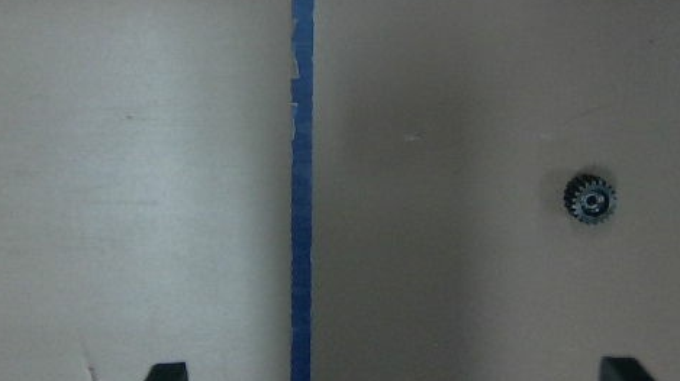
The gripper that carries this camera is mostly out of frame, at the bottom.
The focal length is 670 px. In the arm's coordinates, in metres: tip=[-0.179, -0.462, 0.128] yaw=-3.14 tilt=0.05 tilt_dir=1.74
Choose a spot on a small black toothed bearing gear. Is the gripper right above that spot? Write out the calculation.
Small black toothed bearing gear: pixel (589, 196)
Where the gripper would land: (363, 200)
Offset right in the image ≈ 0.104 m
Offset up in the image ≈ 0.002 m
Image right, in the arm's axes = (cos(yaw), sin(yaw)) = (cos(-3.14), sin(-3.14)) = (-1.000, -0.002)
Image up, in the arm's axes = (-sin(yaw), cos(yaw)) = (0.002, -1.000)
Move = offset right · image right + offset up · image up = 0.104 · (-1.000, -0.002) + 0.002 · (0.002, -1.000) = (-0.104, -0.002) m
New position = tip + move = (-0.179, -0.462) + (-0.104, -0.002) = (-0.283, -0.464) m
Distance to move = √((-0.104)² + (-0.002)²) = 0.104 m
Lined up (within 0.02 m)? 0.104 ≥ 0.02, so no
